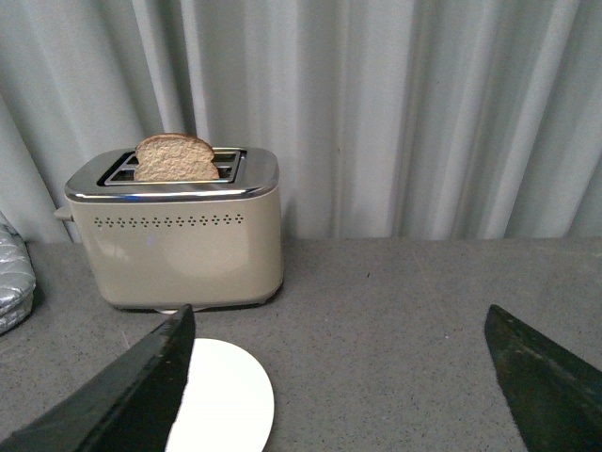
### Which of the two, the spot at x=342, y=326 or the spot at x=588, y=261, is further from the camera?
Seen from the camera, of the spot at x=342, y=326 and the spot at x=588, y=261 the further one is the spot at x=588, y=261.

### The toaster near x=180, y=240 or the spot at x=300, y=65, farther from camera?
Of the pair the toaster near x=180, y=240 and the spot at x=300, y=65, the one farther out is the spot at x=300, y=65.

### I need the actual distance from the spot at x=292, y=42 to the toaster near x=180, y=240, not the on-screen one. Use inches.
The actual distance between the spot at x=292, y=42 and the toaster near x=180, y=240 is close to 12.3 inches.

### Can you tell me which is farther away, the spot at x=209, y=262 or the spot at x=417, y=169?
Between the spot at x=209, y=262 and the spot at x=417, y=169, the object deeper in the scene is the spot at x=417, y=169.

